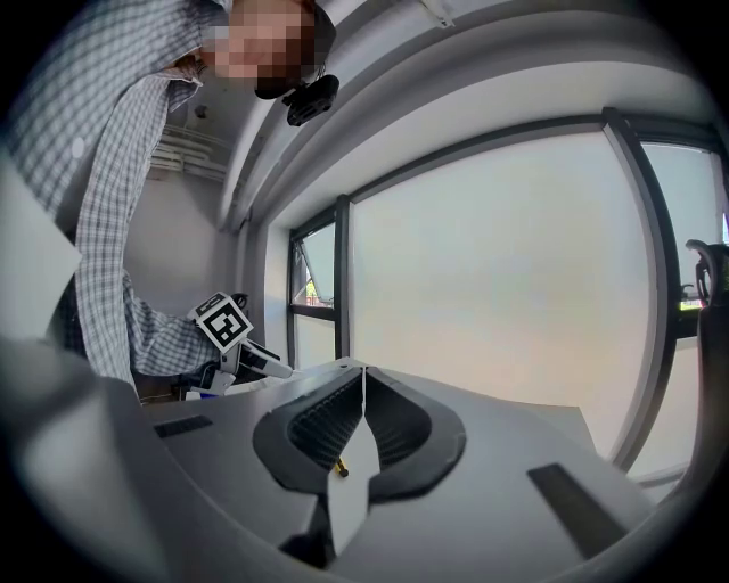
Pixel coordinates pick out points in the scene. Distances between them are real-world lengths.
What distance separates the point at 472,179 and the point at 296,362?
2.035 metres

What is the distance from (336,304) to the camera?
1.132 metres

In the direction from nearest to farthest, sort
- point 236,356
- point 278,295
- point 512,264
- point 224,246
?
point 236,356 → point 512,264 → point 278,295 → point 224,246

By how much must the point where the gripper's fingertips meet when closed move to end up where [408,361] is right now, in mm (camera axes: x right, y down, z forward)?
(229, 334, 750)

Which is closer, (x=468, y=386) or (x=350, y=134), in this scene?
(x=468, y=386)

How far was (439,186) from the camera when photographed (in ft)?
2.482

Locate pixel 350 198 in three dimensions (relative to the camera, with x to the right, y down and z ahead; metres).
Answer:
(-0.111, -0.627, 1.122)

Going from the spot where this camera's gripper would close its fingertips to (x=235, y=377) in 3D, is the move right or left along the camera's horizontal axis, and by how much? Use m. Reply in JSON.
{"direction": "left", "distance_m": 0.218}

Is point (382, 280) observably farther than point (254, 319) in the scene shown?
No

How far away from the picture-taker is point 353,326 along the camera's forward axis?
1143mm

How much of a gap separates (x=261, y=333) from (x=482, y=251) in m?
1.891

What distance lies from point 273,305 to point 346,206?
1.140m

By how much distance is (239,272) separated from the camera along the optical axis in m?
1.761

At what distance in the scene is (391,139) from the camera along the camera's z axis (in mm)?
632

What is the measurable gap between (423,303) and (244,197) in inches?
67.09

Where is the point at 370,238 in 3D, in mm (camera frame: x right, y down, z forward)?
(29, -314, 1062)

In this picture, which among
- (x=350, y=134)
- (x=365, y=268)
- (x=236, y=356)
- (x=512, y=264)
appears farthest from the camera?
(x=365, y=268)

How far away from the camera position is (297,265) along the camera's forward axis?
5.564 feet

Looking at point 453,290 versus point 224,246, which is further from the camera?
point 224,246

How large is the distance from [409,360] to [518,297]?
1.928 ft

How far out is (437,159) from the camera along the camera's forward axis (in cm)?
69.9

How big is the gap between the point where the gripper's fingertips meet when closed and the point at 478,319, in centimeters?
71.5

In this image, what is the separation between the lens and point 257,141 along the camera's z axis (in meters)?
1.662

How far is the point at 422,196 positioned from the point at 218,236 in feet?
8.027

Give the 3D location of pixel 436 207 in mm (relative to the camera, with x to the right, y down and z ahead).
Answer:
(347, -396, 768)

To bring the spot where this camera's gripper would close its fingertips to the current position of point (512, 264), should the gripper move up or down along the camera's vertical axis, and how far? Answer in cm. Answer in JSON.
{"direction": "up", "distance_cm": 14.5}

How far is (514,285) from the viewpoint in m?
0.545
